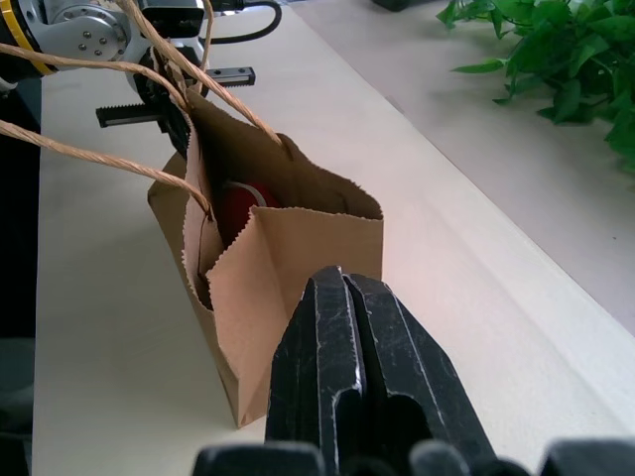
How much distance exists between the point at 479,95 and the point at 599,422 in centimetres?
37.3

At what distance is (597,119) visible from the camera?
0.424 meters

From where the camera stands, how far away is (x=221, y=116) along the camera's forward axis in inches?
7.78

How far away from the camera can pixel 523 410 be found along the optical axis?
238mm

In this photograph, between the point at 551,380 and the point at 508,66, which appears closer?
the point at 551,380

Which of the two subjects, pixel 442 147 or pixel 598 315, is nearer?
pixel 598 315

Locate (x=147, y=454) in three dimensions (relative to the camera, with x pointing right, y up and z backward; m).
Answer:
(-0.101, -0.131, -0.234)

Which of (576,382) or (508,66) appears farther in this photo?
(508,66)

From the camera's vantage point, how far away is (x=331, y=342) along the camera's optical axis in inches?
2.54

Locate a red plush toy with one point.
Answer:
(241, 206)

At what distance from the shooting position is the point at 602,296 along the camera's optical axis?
0.945 ft

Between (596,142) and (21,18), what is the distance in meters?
0.526

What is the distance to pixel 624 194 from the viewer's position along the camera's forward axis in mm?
352

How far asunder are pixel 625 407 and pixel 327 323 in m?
0.267

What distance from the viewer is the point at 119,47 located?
308mm

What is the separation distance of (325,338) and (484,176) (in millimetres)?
363

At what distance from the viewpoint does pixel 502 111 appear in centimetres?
44.7

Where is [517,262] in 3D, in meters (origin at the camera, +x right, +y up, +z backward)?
(0.164, -0.019, -0.312)
